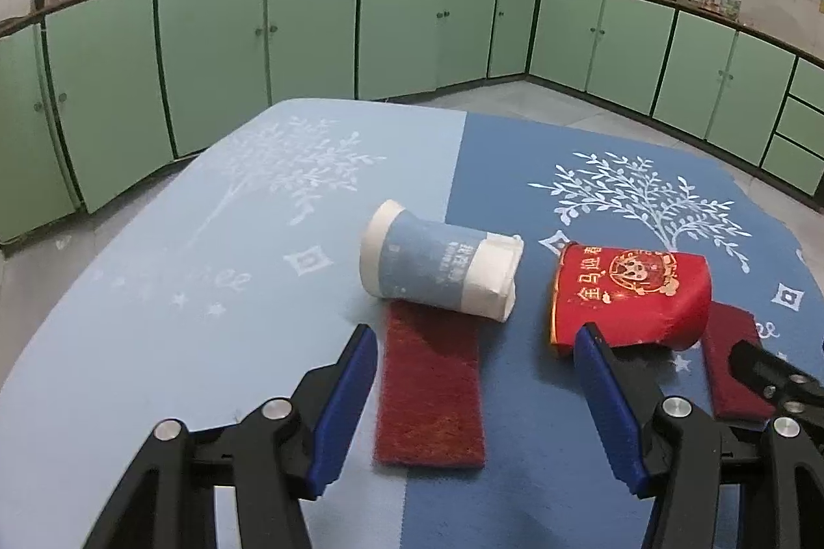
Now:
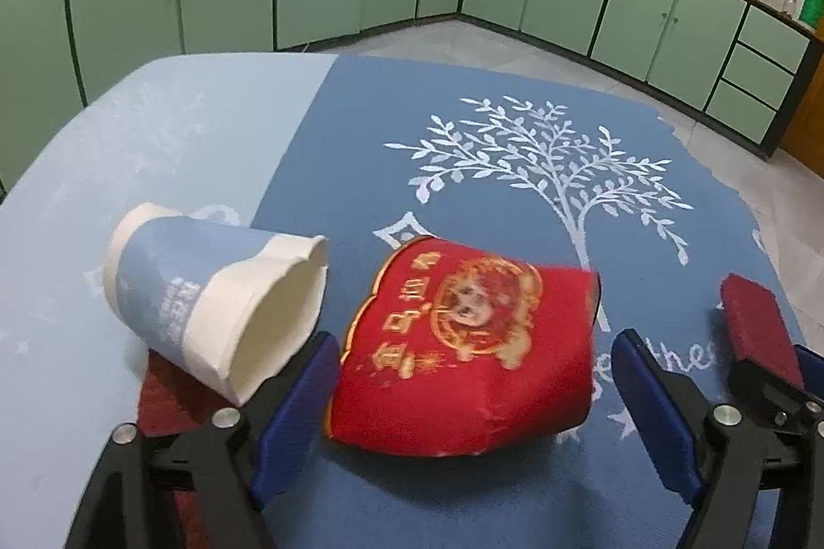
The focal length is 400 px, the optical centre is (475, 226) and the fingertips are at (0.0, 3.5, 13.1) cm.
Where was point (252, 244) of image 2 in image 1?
[478, 234]
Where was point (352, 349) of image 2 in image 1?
[560, 292]
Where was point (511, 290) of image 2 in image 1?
[657, 262]
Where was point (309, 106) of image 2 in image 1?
[458, 151]
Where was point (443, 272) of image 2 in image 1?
[609, 255]
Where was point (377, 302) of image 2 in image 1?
[566, 270]
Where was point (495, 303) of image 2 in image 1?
[649, 269]
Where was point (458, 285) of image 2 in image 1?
[622, 261]
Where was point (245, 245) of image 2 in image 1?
[474, 234]
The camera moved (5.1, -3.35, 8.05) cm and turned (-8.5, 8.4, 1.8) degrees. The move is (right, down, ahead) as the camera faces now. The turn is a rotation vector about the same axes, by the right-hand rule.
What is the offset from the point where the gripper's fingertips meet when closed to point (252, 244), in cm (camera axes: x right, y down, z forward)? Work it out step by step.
Same point in image 1: (478, 234)
Lens distortion: too large to triangulate
Estimated depth ≈ 12.5 cm
Right of the camera ≈ -7.9 cm
Down from the camera ≈ 0.6 cm
Offset = (right, down, depth) − fingertips = (-7.9, 0.6, 12.5) − (0.0, 3.5, 13.1) = (-7.9, -2.9, -0.6) cm
Would closing now pinch that exact spot? no
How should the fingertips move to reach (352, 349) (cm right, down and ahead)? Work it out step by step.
Same point in image 1: (560, 292)
Lens distortion: too large to triangulate
Estimated depth ≈ 11.5 cm
Right of the camera ≈ -3.8 cm
Down from the camera ≈ 3.8 cm
Offset = (right, down, depth) − fingertips = (-3.8, 3.8, 11.5) − (0.0, 3.5, 13.1) = (-3.8, 0.3, -1.6) cm
Would closing now pinch that exact spot? maybe
